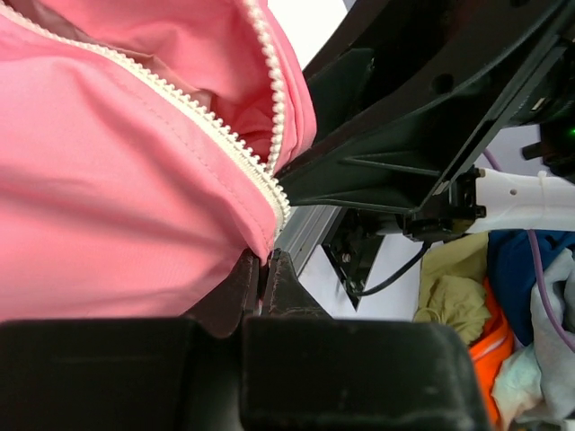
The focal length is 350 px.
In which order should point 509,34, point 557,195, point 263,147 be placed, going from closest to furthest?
point 509,34 → point 263,147 → point 557,195

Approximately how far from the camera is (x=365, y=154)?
14.4cm

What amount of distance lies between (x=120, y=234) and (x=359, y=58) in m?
0.126

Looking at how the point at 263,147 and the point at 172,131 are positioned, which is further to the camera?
the point at 263,147

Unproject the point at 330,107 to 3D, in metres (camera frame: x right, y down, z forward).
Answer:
(0.023, -0.053, 0.167)

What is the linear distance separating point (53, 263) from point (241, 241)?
0.072 metres

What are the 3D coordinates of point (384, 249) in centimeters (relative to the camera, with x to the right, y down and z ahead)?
(16.3, 4.7, 55.5)

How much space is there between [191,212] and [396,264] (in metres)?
0.509

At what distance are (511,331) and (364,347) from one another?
737mm

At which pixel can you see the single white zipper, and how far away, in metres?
(225, 144), 0.120 metres

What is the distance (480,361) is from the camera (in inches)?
24.01

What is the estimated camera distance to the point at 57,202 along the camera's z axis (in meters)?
0.127

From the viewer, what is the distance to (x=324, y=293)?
416mm

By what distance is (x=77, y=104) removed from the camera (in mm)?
116

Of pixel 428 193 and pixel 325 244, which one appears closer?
pixel 428 193

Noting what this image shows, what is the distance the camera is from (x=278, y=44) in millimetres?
131

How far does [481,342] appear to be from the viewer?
617 millimetres

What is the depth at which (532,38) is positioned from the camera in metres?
0.116
